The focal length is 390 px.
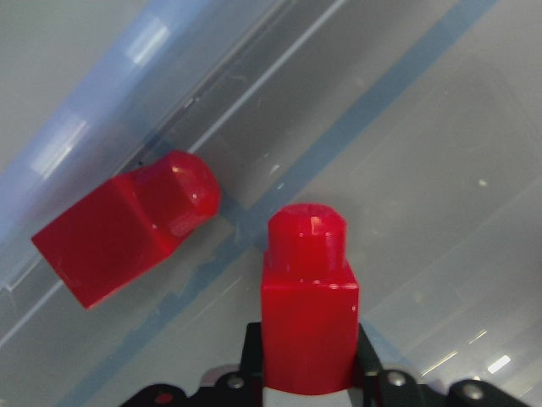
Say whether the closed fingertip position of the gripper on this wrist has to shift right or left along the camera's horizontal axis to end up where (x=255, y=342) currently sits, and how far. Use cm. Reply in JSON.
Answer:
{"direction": "left", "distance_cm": 1.9}

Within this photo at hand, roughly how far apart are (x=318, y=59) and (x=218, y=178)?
5.8 cm

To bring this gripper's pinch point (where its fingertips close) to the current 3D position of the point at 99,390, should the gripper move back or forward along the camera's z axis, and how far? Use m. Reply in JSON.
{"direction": "forward", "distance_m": 0.025}

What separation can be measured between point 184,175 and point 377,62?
80 mm

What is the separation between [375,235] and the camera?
0.160 metres

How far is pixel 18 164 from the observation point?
0.511 feet

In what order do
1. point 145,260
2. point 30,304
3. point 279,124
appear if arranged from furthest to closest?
1. point 30,304
2. point 279,124
3. point 145,260

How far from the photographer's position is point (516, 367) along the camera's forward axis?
17.5 cm

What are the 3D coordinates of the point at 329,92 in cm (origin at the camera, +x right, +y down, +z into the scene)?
(2.1, -4.2, 14.6)

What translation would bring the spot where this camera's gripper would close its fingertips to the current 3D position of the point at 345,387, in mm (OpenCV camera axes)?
(12, 4, -27)

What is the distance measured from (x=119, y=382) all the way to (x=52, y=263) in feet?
0.281

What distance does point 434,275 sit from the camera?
16.4 centimetres

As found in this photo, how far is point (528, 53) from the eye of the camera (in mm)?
139

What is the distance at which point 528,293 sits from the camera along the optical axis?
0.541ft

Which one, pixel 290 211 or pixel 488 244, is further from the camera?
pixel 488 244

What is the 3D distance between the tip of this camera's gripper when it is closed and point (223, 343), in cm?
3.9

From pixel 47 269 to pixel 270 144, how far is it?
11.0 cm

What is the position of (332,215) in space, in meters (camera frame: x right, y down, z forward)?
(0.020, 0.004, 0.135)

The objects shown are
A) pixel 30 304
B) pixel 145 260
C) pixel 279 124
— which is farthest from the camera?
pixel 30 304

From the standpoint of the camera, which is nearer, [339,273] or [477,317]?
[339,273]

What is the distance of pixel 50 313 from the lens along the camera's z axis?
0.574 feet

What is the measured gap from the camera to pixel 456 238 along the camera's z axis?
0.159m

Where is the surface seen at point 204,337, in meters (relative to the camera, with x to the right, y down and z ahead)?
(-0.031, 0.060, 0.176)

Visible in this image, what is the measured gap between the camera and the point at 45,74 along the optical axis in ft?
0.481

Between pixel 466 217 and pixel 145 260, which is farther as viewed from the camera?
pixel 466 217

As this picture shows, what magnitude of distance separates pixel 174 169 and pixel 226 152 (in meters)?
0.032

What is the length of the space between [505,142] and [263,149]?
3.60 inches
